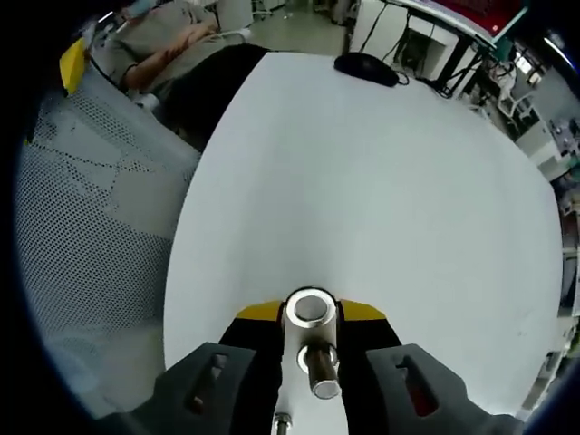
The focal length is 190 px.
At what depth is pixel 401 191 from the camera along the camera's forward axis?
19.1 cm

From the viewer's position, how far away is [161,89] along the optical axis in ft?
1.572

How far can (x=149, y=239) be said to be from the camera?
16.6 cm

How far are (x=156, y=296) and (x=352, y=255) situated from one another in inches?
9.17

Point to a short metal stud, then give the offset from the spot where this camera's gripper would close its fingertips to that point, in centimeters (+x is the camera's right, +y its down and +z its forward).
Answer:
(319,367), offset (0.0, 4.9, -2.4)

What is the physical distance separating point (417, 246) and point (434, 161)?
124 millimetres

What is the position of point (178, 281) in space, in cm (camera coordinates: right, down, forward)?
(-12.8, 6.6, 16.1)

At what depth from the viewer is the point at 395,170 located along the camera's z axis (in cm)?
19.8

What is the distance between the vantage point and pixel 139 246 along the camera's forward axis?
0.501ft

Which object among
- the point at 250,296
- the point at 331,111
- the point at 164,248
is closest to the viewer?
the point at 250,296

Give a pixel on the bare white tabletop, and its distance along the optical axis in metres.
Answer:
[381, 173], 0.196 metres

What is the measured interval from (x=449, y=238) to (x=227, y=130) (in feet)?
0.989

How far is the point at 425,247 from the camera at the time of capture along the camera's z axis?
17.5 centimetres

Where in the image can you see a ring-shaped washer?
[310, 309]

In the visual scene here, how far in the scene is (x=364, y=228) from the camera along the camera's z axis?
0.179m

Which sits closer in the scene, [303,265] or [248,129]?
[303,265]

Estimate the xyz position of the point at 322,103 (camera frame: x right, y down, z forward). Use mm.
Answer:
(26, -153, 224)

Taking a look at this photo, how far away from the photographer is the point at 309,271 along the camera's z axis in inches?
6.59

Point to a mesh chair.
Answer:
(91, 207)

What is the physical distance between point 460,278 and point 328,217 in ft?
0.598

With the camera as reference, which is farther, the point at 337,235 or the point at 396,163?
the point at 396,163
